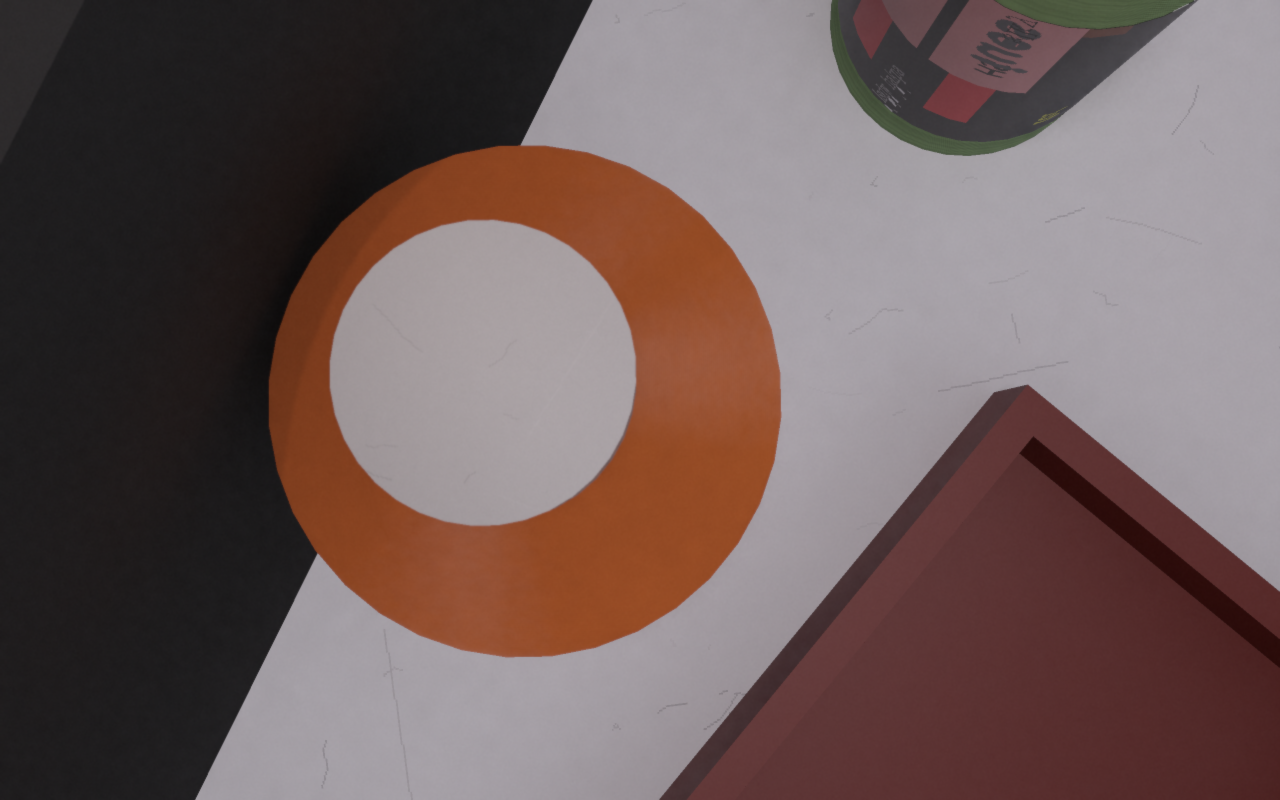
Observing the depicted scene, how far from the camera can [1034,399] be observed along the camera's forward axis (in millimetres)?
311

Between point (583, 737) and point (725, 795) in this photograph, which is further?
point (583, 737)

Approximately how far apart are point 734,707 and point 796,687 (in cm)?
3.3

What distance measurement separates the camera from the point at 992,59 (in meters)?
0.271

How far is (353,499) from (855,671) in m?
0.171

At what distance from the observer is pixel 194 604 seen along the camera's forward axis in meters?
0.252

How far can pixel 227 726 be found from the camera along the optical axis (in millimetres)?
333

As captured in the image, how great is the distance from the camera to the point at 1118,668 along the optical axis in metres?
0.336

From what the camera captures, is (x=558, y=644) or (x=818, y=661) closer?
(x=558, y=644)

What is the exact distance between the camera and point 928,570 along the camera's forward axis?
0.336 meters

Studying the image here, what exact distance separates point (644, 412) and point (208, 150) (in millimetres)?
55

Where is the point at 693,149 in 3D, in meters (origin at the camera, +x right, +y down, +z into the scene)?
(0.012, -0.054, 0.344)

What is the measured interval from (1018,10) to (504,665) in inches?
6.83

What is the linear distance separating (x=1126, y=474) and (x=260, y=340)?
0.176 meters

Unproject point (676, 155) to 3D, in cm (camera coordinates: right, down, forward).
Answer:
(0.8, -5.3, 34.4)

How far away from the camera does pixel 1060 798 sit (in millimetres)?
334

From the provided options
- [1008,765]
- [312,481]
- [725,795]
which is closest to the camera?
[312,481]

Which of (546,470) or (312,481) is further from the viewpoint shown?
(312,481)

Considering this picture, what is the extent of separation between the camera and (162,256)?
16.5 centimetres

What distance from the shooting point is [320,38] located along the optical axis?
0.594 feet

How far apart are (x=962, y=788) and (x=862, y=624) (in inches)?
2.05

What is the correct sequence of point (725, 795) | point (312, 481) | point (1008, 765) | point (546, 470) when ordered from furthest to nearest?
point (1008, 765), point (725, 795), point (312, 481), point (546, 470)

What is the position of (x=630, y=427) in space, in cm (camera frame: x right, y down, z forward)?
(-0.1, 0.3, 17.8)
